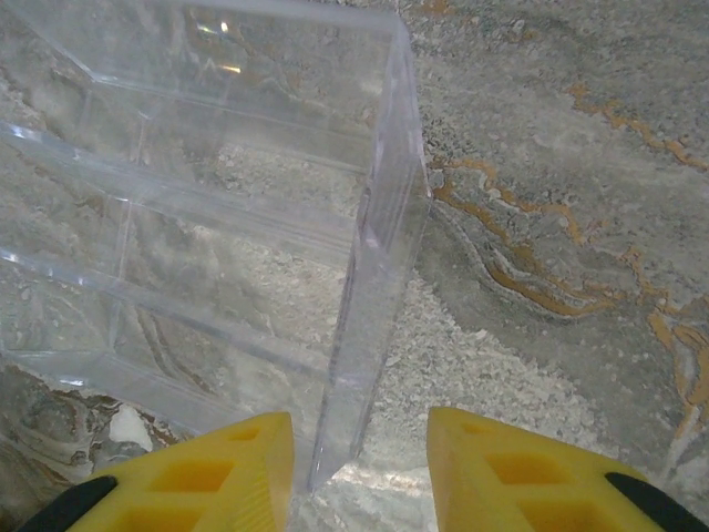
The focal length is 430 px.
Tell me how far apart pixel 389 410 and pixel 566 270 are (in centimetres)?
7.0

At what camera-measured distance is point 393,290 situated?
5.35 inches

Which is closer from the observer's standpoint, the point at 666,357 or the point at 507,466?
the point at 507,466

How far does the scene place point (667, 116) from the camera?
11.0cm

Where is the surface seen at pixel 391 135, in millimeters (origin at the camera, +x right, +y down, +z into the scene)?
(11, -39, 129)

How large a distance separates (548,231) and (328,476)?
109 millimetres

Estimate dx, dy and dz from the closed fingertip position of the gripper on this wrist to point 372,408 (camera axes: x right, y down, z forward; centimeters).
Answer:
(0.4, 1.2, 5.0)

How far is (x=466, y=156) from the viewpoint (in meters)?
0.12

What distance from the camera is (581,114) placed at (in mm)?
115

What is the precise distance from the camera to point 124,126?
15.8 cm

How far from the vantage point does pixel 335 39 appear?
0.13 m

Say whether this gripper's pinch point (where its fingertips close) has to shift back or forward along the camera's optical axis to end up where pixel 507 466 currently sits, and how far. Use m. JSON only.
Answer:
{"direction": "back", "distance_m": 0.022}

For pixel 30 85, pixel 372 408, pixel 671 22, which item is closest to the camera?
pixel 671 22

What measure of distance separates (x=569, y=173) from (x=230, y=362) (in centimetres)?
12.6

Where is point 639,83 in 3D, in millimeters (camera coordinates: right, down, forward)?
(73, -47, 111)

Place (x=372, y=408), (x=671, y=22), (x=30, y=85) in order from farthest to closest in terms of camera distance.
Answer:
(x=30, y=85) > (x=372, y=408) > (x=671, y=22)

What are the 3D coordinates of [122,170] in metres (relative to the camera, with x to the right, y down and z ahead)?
(-0.087, -0.036, 0.160)

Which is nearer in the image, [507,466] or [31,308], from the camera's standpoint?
[507,466]

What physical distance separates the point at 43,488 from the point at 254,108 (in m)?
0.19

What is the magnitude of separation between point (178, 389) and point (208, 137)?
0.09m

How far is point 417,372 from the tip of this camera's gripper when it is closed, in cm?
4.8

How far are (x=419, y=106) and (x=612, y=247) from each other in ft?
0.22

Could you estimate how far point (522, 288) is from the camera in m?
0.12

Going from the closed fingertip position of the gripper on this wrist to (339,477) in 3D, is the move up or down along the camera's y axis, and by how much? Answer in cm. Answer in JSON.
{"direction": "down", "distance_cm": 3.8}

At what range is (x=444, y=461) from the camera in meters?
0.08

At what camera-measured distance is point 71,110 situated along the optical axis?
16.4cm

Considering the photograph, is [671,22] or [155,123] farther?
[155,123]
